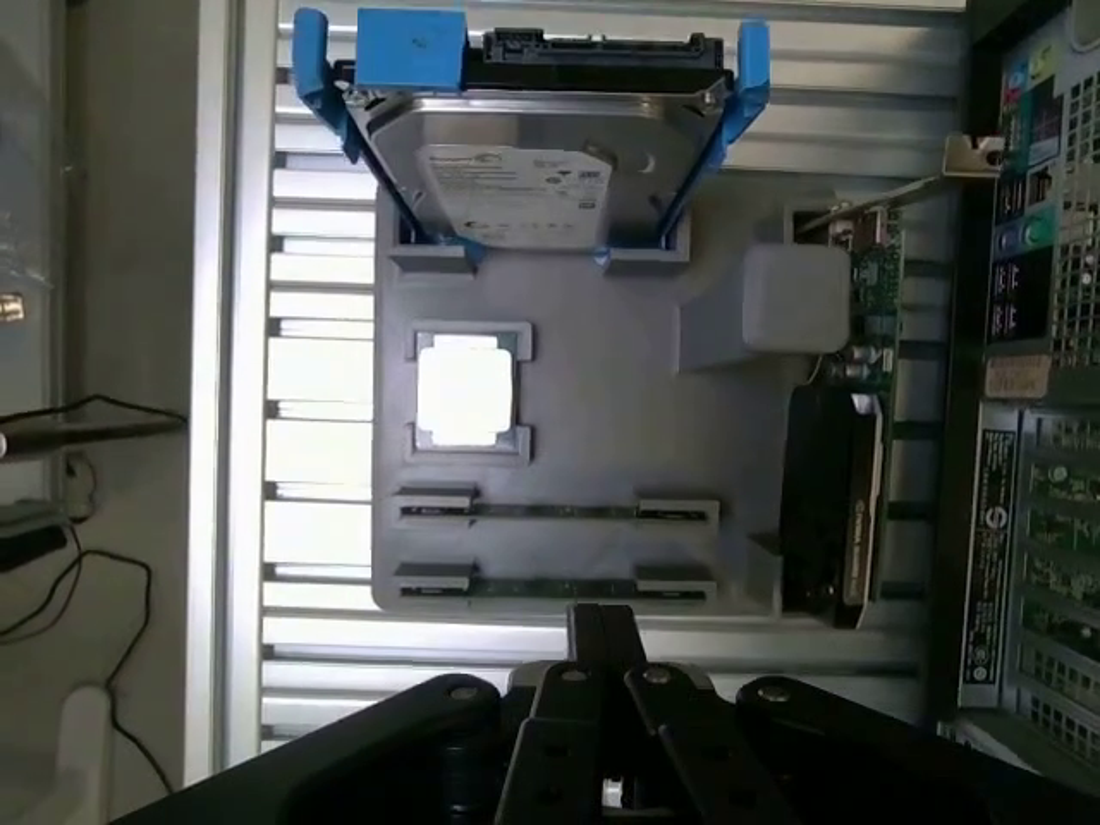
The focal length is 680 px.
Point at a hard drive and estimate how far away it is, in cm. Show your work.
Position in the image: (518, 138)
Edge pixels: (330, 125), (734, 139)
Span in the image = sqrt((734 - 330)^2 + (139 - 125)^2) = 404 px
True span ≈ 11.3 cm
Distance from the camera = focal length * true span / span in the image = 680 * 11.3 / 404 = 19.0 cm
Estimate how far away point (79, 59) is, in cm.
109.1
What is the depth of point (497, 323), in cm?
30.8
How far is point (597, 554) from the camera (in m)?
0.320
